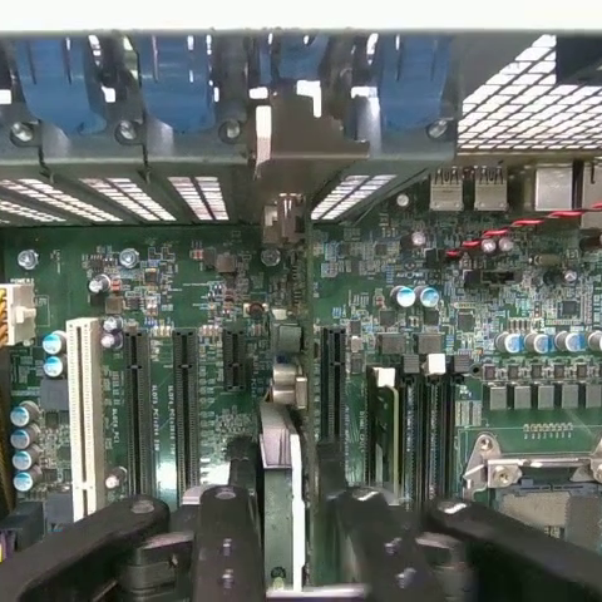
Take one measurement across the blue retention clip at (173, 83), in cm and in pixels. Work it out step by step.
Actual span ≈ 1.2 cm
Edge pixels: (141, 84), (210, 82)
Span in pixels = √((210 - 141)² + (84 - 82)²) = 69 px
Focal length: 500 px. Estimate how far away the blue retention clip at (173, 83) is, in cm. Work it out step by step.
Depth = focal length · actual span / span in pixels = 500 · 1.2 / 69 = 8.7 cm
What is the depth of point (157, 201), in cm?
14.6
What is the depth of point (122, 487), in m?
0.21
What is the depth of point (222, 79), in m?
0.09
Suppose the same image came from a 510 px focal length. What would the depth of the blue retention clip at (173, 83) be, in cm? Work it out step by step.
Depth = focal length · actual span / span in pixels = 510 · 1.2 / 69 = 8.9 cm
